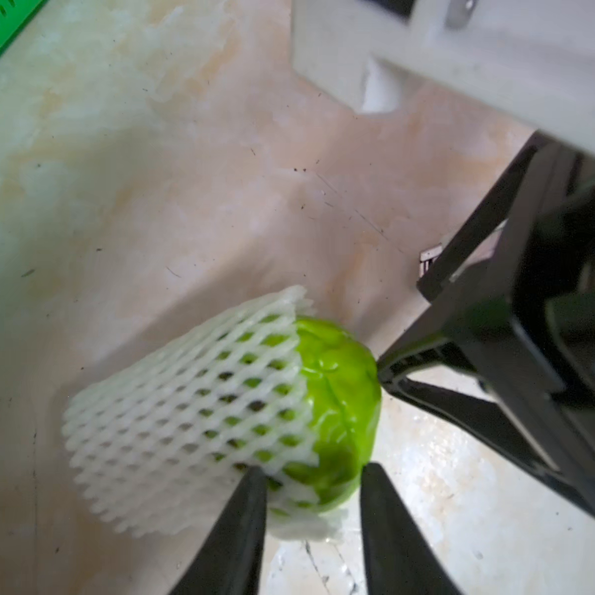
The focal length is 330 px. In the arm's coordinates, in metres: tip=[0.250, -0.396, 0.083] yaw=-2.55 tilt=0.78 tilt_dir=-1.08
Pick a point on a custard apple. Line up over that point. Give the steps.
Custard apple: pixel (337, 392)
Going straight down, the gripper lands at: (309, 476)
Offset right in the image ≈ 0.009 m
Offset up in the image ≈ 0.024 m
Image right, in the arm's axes = (cos(yaw), sin(yaw)) = (cos(-2.55), sin(-2.55)) = (-0.830, -0.558)
Image up, in the arm's axes = (-sin(yaw), cos(yaw)) = (0.558, -0.830)
Move = offset right × image right + offset up × image up = 0.009 × (-0.830, -0.558) + 0.024 × (0.558, -0.830) = (0.006, -0.025) m
Target = tip + move = (0.250, -0.396) + (0.006, -0.025) = (0.256, -0.421) m
Length of the move = √(0.006² + (-0.025)²) = 0.026 m
Lined up to begin with (within 0.02 m)? 0.026 ≥ 0.02, so no
